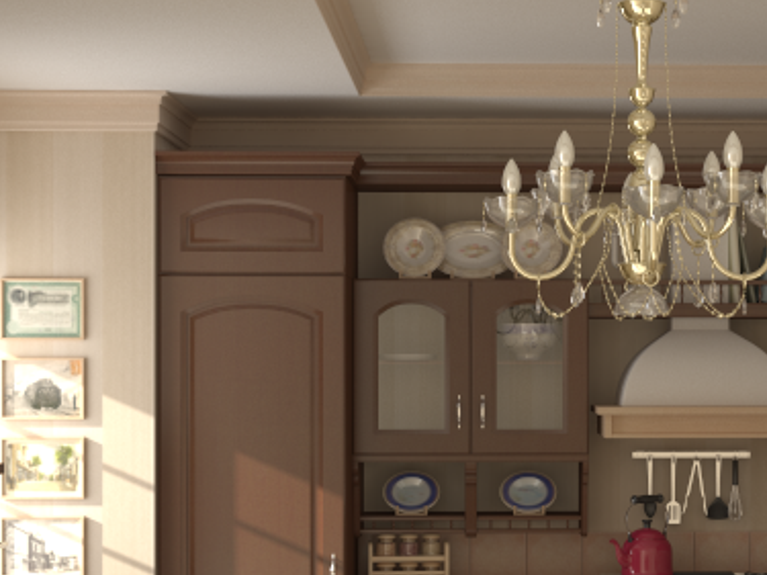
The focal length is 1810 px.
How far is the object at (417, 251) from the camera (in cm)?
631.7
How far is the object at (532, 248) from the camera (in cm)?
633.0
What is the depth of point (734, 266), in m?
6.405
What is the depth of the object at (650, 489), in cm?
650.4
